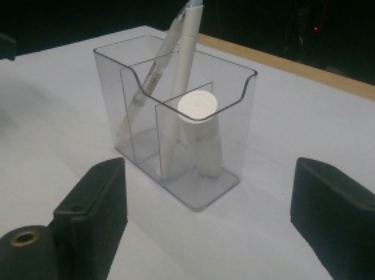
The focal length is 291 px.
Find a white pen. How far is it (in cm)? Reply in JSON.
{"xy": [181, 74], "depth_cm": 23.9}
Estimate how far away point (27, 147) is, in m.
0.31
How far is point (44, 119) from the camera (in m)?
0.35
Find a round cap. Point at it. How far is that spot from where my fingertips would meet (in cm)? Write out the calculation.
Where the fingertips would meet: at (201, 176), depth ≈ 11.2 cm
Round cap: at (196, 106), depth ≈ 19.8 cm
Forward = object depth - fingertip depth = 19.8 - 11.2 = 8.6 cm
Right of the fingertips ≈ 0.3 cm
Down from the fingertips ≈ -4.3 cm
Straight-line distance = √(forward² + right² + down²) = √(8.6² + 0.3² + (-4.3)²) = 9.6 cm
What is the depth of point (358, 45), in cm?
172.9
